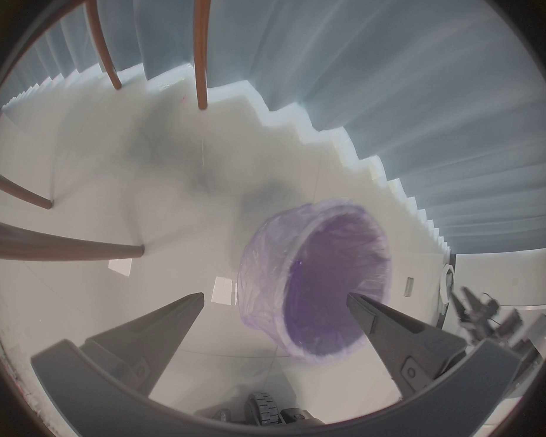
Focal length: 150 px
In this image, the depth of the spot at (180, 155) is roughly 32.9 cm.
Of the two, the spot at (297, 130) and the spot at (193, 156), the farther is the spot at (297, 130).
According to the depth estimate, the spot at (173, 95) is 32.6 cm from the camera.
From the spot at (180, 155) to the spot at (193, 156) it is 3.2 cm.
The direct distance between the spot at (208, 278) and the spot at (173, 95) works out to 52.8 cm.
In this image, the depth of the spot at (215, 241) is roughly 34.8 cm.
